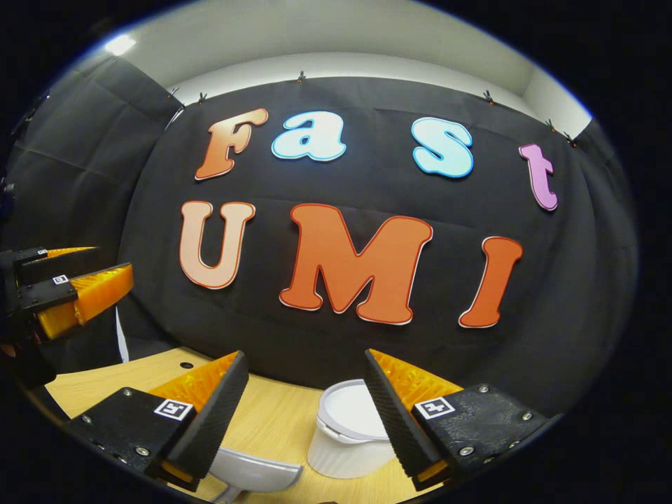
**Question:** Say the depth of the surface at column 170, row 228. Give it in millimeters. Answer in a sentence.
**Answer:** By my estimate, the surface at column 170, row 228 is 551 mm from the camera.

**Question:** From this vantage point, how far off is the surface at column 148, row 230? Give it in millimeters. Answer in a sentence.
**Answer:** The surface at column 148, row 230 lies at roughly 564 mm from the camera.

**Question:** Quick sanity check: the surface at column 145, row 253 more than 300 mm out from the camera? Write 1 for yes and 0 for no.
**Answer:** 1

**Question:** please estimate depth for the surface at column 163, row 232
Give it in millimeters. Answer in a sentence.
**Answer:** The camera's distance to the surface at column 163, row 232 comes out to 555 mm.

